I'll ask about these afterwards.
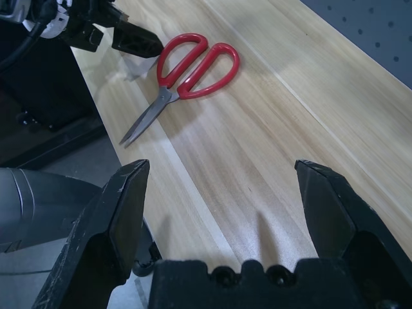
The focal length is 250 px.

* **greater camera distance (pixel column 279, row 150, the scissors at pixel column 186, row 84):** scissors at pixel column 186, row 84
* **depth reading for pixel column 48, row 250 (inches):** 34.3
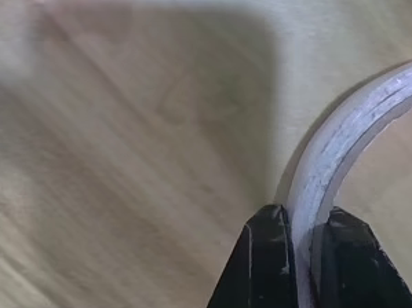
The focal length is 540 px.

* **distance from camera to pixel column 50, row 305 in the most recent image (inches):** 4.3
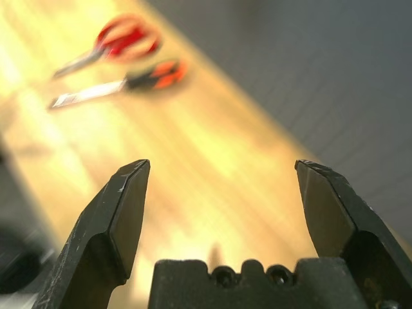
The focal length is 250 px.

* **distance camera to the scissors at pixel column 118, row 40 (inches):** 15.7
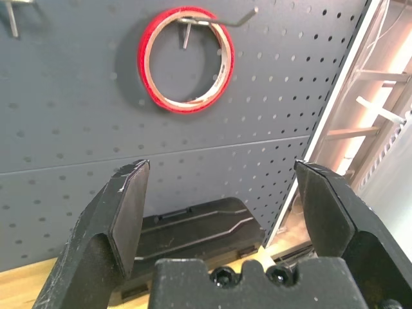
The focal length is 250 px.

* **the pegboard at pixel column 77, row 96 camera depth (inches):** 8.1
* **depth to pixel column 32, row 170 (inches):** 8.6
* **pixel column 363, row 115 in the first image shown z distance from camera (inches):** 9.5
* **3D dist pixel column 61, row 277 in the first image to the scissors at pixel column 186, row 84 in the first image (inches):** 9.3
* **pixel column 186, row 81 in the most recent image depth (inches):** 9.6
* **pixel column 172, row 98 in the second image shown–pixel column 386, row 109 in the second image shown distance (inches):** 1.7
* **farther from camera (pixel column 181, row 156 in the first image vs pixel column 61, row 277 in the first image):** pixel column 181, row 156 in the first image
